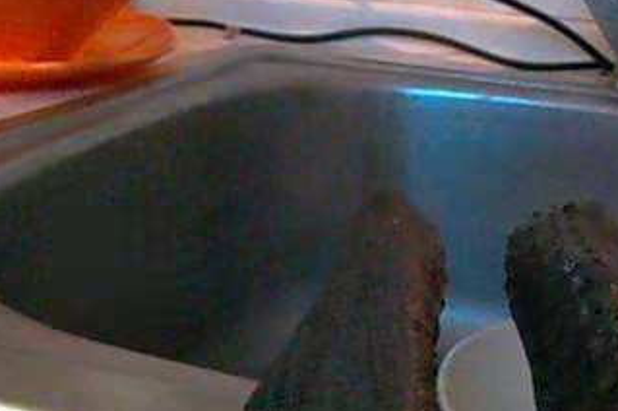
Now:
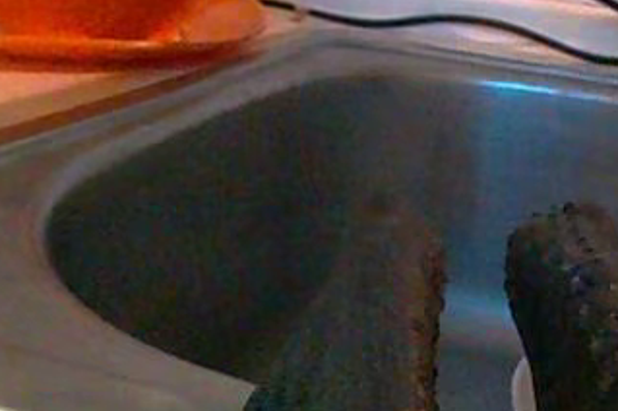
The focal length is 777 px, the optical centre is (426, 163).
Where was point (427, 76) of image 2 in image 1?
[353, 86]
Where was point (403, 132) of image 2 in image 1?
[332, 141]
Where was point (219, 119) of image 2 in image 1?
[144, 131]
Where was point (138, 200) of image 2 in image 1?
[60, 209]
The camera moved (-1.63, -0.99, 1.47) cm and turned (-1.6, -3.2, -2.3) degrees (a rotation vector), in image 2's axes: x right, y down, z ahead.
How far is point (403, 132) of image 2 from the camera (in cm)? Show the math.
In image 1: (332, 141)
Lens distortion: small
Corrected for the turn = (332, 141) rotated by (1.6, 3.2, 2.3) degrees = (377, 117)
Disparity in x = 377 - 403 = -26 px
Pixels from centre = 377 - 426 = -49 px
Depth = (focal length · move right - pixels from centre · move ahead) / disparity = (777 · (-1.63) - (-49) · 1.47) / (-26) = (-1266.51 - (-72.03)) / (-26) = -1194.48 / (-26) = 45.9 cm
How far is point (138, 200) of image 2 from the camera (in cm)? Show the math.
In image 1: (60, 209)
Lens distortion: small
Corrected for the turn = (60, 209) rotated by (1.6, 3.2, 2.3) degrees = (111, 173)
Disparity in x = 111 - 138 = -27 px
Pixels from centre = 111 - 426 = -315 px
Depth = (focal length · move right - pixels from centre · move ahead) / disparity = (777 · (-1.63) - (-315) · 1.47) / (-27) = (-1266.51 - (-463.05)) / (-27) = -803.46 / (-27) = 29.8 cm
